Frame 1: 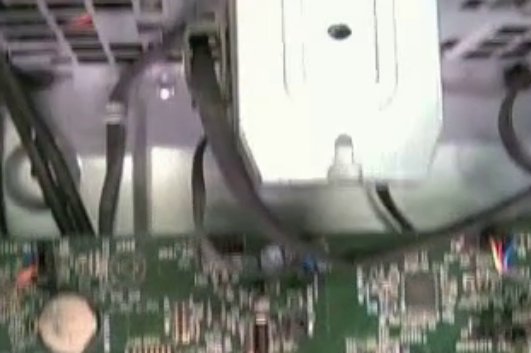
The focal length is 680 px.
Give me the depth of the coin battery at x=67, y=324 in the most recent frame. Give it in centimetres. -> approximately 23.0 cm
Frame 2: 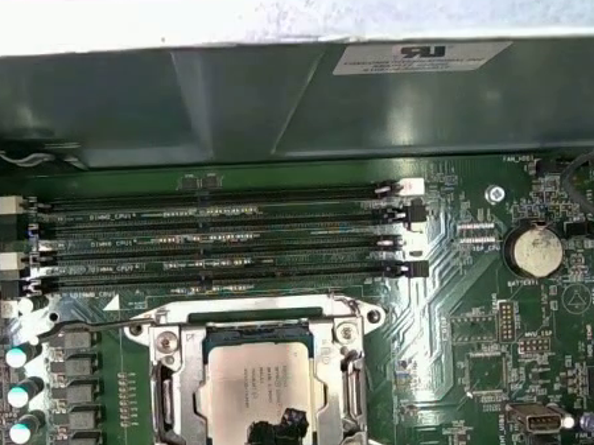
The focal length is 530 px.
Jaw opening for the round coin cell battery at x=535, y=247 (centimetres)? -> approximately 2.3 cm
